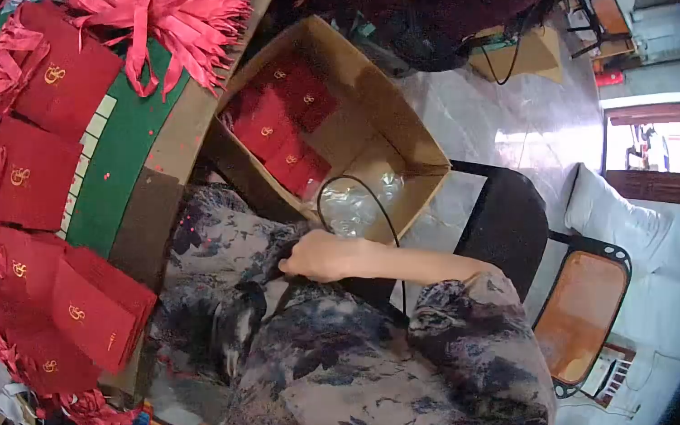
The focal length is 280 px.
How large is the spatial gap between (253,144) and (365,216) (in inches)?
15.61

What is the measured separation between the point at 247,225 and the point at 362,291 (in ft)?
0.928

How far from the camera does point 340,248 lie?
0.347m

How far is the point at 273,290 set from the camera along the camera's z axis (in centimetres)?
46.1

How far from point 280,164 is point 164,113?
495mm

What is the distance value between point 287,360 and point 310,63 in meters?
0.763

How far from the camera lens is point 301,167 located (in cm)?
82.7

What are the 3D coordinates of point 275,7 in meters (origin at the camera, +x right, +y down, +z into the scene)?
(-0.158, -0.572, 0.612)

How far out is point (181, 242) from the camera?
396mm

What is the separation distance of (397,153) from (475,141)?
44.5cm

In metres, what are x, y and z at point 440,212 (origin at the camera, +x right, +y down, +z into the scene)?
(0.397, 0.006, 1.051)

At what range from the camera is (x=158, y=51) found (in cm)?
26.3

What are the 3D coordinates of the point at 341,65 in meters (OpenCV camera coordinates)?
(0.018, -0.445, 0.768)

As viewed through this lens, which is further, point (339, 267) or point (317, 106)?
point (317, 106)

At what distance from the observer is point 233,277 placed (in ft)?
1.504

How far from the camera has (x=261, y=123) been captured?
0.728 m

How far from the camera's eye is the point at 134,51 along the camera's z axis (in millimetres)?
241

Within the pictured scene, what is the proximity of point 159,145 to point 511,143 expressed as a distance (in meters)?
1.421

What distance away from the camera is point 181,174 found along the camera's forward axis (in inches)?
12.44
